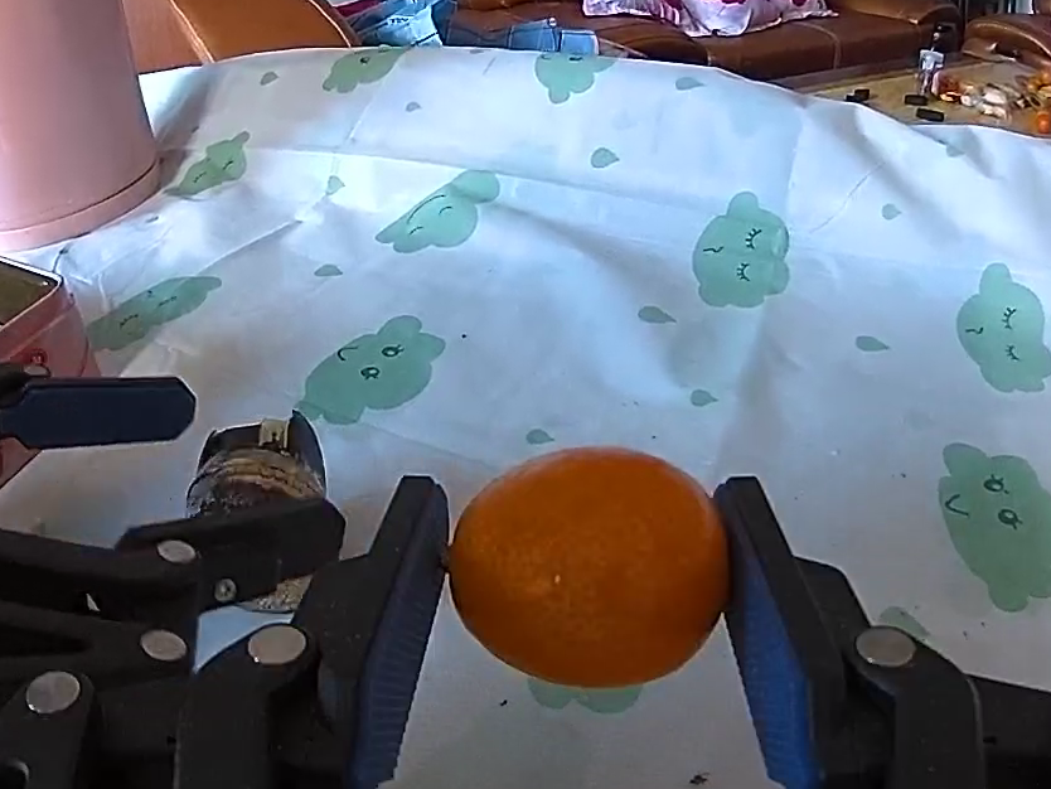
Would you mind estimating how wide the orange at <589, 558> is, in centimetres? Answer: 3.7 cm.
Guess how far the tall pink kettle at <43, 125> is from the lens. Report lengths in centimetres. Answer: 35.6 cm.
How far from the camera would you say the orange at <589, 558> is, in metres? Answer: 0.094 m.
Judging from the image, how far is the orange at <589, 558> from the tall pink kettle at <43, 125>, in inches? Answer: 16.5 in.
